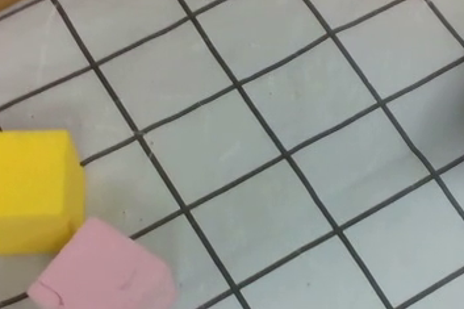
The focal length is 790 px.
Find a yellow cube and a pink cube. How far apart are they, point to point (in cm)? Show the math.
Yellow cube: at (24, 205), depth ≈ 28.2 cm
Pink cube: at (108, 291), depth ≈ 27.2 cm
Offset in the image plane ≈ 4.3 cm
Depth offset = 28.2 - 27.2 = 1.0 cm
Total distance = √(offset in the image plane² + depth offset²) = √(4.3² + 1.0²) = 4.4 cm
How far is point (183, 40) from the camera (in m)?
0.35
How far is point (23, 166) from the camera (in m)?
0.29
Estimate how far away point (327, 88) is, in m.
0.34
